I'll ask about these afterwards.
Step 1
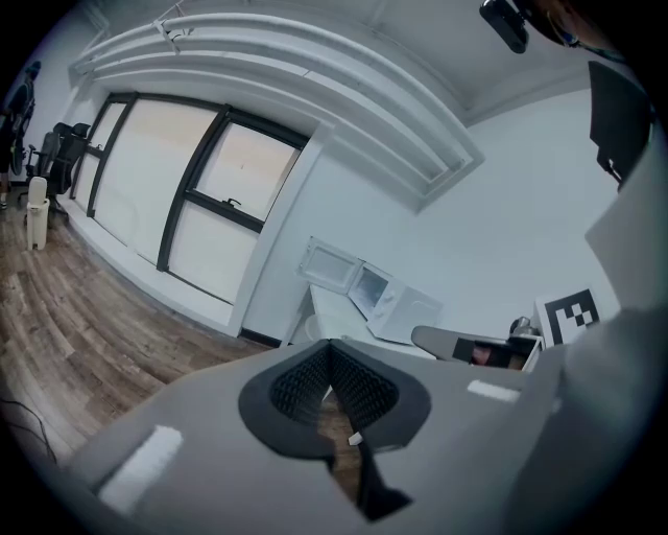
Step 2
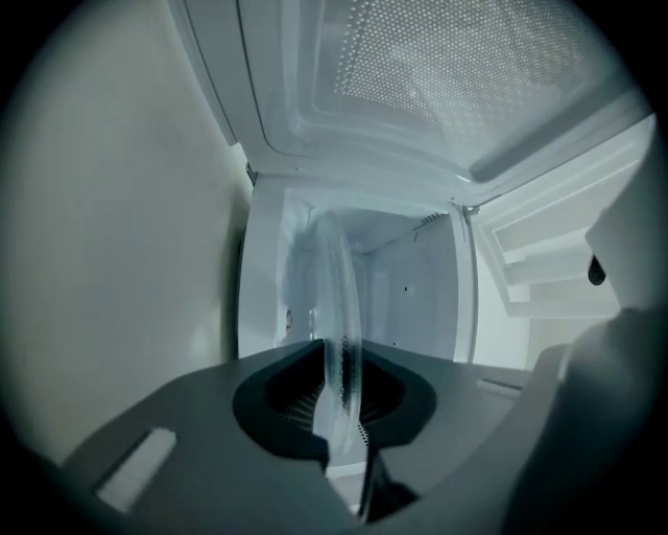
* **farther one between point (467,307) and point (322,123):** point (467,307)
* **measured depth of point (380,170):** 11.2 centimetres
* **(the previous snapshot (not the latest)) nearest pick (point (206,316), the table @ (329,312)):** the table @ (329,312)
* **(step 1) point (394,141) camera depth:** 104.0 centimetres
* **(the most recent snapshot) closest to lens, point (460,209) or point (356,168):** point (356,168)
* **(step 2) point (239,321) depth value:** 10.7 centimetres
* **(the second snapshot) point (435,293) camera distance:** 17.2 centimetres
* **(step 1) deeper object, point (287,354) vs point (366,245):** point (366,245)
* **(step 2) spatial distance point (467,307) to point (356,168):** 17.7 centimetres
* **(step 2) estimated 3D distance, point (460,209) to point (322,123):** 17.7 centimetres
